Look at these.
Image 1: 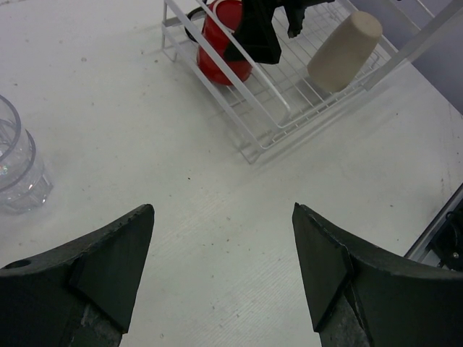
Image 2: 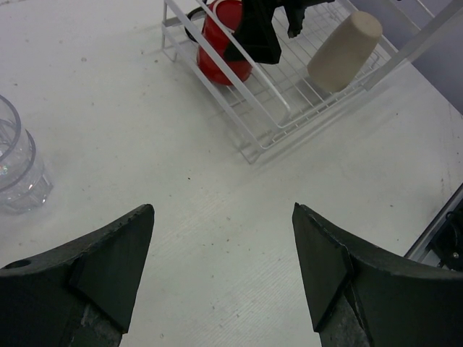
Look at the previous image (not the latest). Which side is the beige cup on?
right
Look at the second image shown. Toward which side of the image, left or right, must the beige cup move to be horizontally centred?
left
